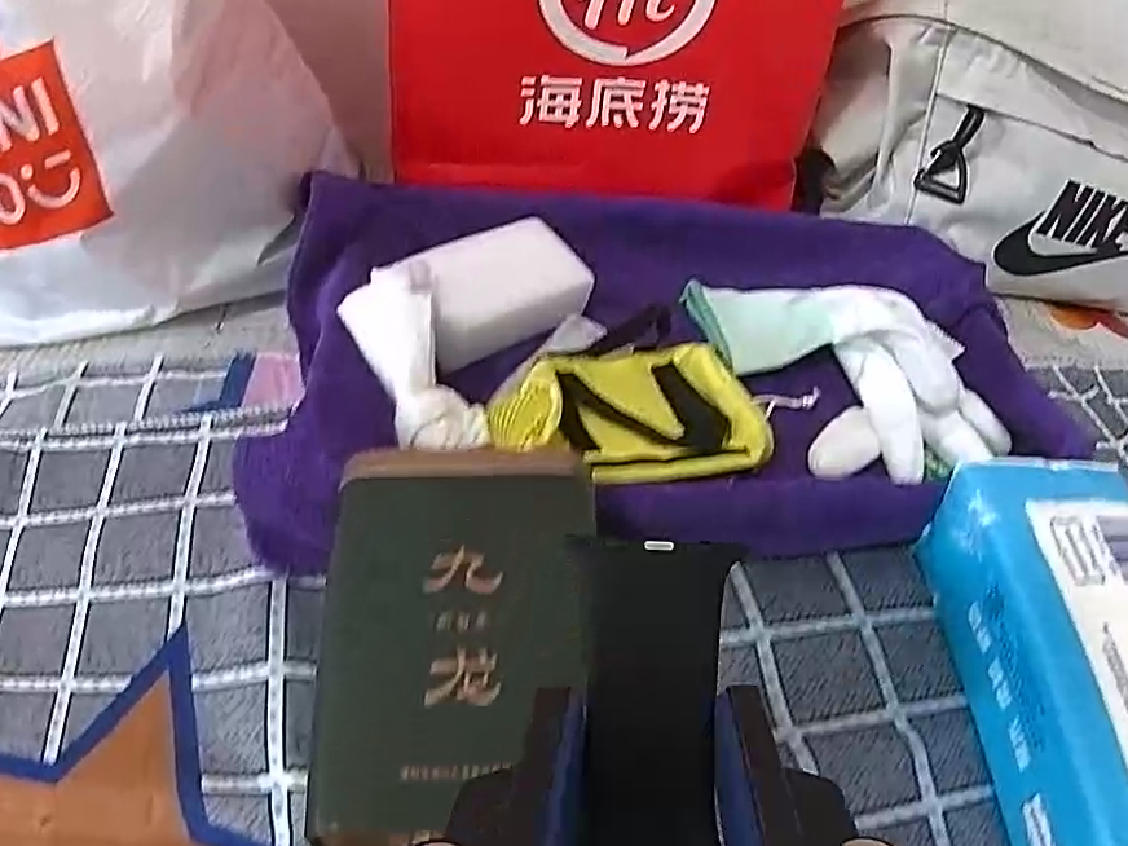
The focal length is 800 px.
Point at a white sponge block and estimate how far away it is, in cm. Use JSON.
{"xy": [518, 271], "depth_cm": 34.9}
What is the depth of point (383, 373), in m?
0.298
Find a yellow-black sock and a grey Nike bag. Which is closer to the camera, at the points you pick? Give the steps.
Yellow-black sock: pixel (647, 419), depth ≈ 31.8 cm
Grey Nike bag: pixel (1035, 180), depth ≈ 41.9 cm
Compare the depths: 31.8 < 41.9
Answer: yellow-black sock
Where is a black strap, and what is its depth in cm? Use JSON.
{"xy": [653, 659], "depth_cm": 12.6}
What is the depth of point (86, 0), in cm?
19.2
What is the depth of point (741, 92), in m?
0.374
